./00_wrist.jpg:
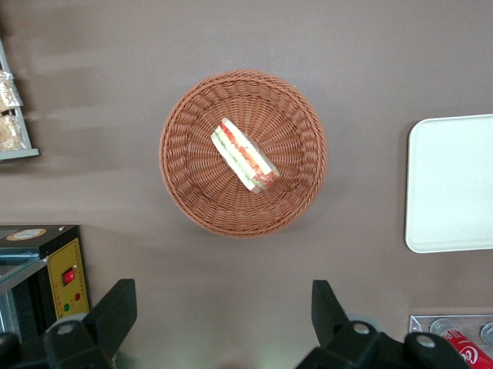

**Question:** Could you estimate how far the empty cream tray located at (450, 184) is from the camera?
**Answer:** 577 mm

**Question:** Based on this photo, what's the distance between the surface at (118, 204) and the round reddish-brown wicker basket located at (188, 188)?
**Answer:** 158 mm

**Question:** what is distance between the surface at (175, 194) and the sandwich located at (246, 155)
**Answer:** 160 mm

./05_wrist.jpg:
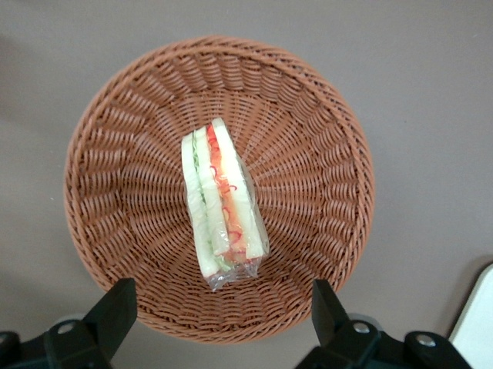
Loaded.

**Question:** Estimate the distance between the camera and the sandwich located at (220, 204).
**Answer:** 223 mm

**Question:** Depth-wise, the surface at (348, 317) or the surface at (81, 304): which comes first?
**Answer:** the surface at (348, 317)

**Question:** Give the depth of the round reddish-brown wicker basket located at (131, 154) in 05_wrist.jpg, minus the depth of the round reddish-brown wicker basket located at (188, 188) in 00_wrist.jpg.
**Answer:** -249 mm

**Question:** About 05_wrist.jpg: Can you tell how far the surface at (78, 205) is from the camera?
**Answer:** 283 mm

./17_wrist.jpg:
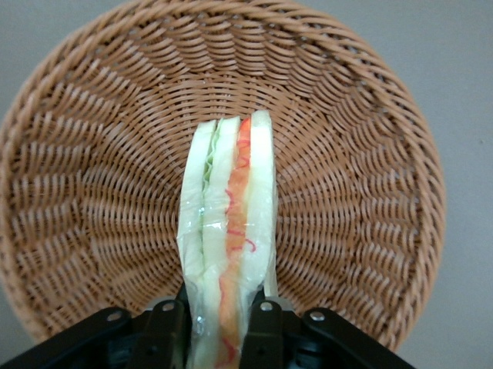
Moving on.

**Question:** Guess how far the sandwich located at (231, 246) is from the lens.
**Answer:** 137 mm

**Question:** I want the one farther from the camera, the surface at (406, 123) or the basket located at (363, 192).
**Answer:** the basket located at (363, 192)

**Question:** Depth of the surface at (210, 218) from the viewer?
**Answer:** 142 mm

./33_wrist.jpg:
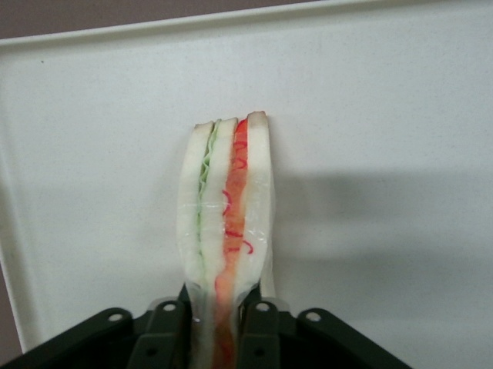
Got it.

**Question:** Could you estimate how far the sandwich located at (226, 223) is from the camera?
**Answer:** 141 mm

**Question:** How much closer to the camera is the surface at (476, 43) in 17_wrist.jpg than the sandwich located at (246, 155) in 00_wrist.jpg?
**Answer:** 241 mm

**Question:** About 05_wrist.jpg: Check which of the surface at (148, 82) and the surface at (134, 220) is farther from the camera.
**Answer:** the surface at (134, 220)

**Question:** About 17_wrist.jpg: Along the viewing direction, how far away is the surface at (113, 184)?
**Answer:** 229 mm

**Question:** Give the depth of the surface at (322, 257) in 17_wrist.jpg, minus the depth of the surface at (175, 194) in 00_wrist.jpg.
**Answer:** -307 mm

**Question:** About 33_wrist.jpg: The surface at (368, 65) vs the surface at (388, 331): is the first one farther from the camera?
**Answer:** no

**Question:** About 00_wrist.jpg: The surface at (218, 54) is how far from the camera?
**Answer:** 539 mm

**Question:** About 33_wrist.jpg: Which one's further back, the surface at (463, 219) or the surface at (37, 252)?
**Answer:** the surface at (37, 252)

